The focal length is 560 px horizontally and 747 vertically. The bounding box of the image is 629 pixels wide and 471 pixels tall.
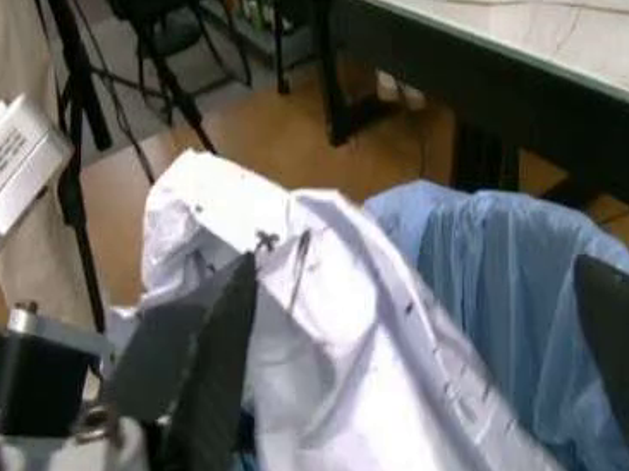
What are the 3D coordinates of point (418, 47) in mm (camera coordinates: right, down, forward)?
(70, -93, 372)

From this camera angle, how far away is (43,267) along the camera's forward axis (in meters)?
1.022

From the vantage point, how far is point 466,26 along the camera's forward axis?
0.322 m

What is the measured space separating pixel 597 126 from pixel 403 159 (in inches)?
66.49

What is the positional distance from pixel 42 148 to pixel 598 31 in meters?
0.285

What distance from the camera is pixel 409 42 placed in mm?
381

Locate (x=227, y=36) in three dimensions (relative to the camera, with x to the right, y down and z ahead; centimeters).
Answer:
(-43.7, -76.1, 297.4)

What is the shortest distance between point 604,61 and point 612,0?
0.064 m

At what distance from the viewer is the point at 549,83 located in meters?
0.272

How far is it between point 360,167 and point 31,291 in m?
1.159

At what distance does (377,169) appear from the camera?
75.11 inches

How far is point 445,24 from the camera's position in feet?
1.104

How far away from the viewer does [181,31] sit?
2890 mm

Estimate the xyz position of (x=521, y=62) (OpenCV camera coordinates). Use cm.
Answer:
(10.8, -6.7, 28.6)

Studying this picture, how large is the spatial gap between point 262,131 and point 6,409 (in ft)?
6.780

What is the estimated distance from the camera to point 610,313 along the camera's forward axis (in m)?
0.121

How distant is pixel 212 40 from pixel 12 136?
2802 mm

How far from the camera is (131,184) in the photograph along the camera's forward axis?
2174 mm
